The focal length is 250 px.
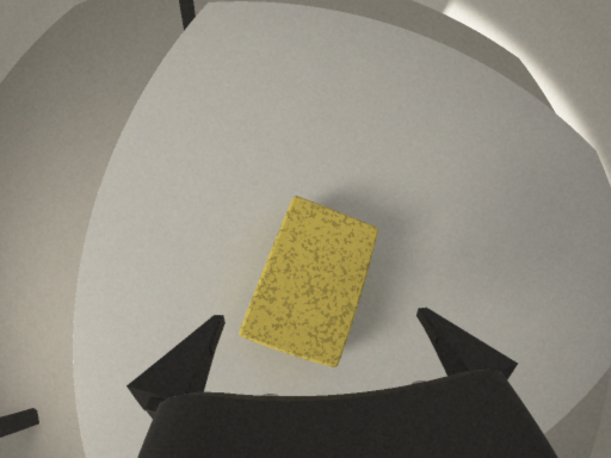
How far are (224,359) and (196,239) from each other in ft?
0.314

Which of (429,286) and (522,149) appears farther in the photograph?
(522,149)

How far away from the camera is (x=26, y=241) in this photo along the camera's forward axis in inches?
34.57

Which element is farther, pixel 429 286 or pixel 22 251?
pixel 22 251

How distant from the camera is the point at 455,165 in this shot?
257 millimetres

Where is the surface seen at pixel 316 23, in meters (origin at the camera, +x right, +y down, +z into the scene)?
(0.019, -0.338, 0.319)

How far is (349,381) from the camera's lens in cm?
17.0

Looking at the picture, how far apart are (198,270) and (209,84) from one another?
0.685 ft

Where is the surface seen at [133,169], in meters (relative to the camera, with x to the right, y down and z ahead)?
(-0.164, -0.056, 0.198)

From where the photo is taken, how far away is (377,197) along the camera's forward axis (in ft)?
0.735

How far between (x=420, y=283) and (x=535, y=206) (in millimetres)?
265

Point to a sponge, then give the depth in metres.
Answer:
(310, 283), 0.162 metres

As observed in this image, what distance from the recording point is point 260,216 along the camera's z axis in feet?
0.663

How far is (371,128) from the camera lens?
251mm

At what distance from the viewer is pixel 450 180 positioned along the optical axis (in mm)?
247

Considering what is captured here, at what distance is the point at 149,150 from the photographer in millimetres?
206

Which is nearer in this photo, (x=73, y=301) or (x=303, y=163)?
(x=303, y=163)

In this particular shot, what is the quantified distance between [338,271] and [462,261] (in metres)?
0.144
